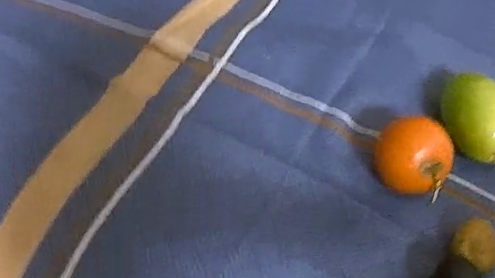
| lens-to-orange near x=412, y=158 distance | 179 mm |
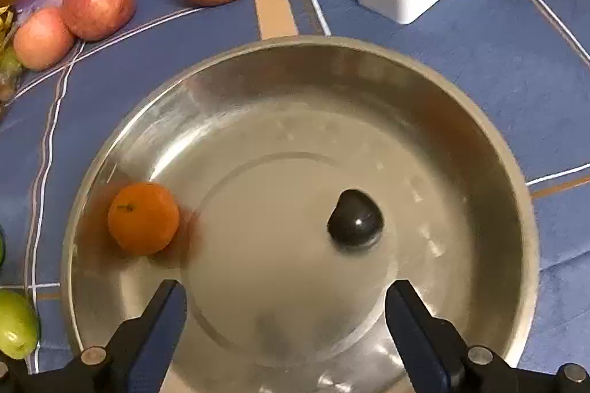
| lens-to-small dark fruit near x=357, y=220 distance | 155 mm |
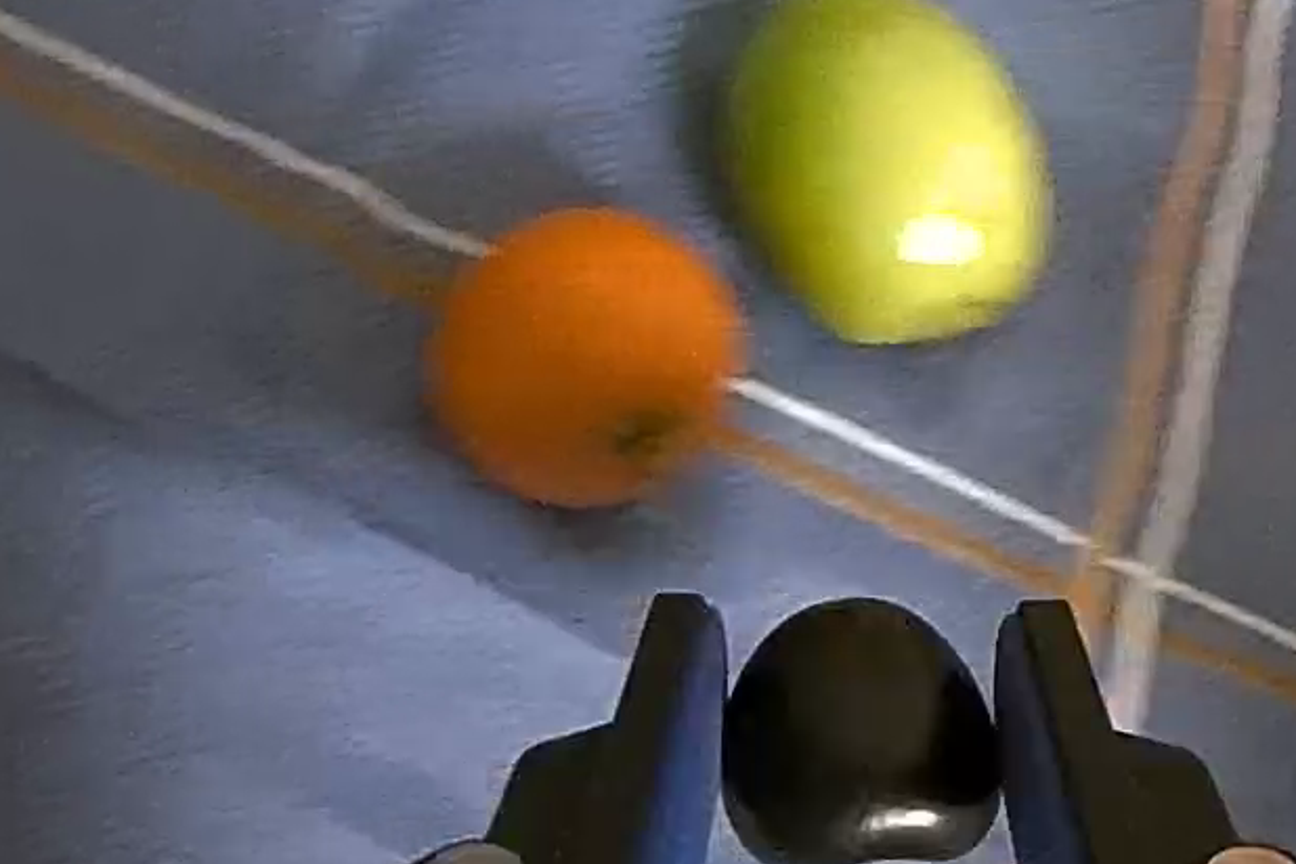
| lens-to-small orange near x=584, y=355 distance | 140 mm |
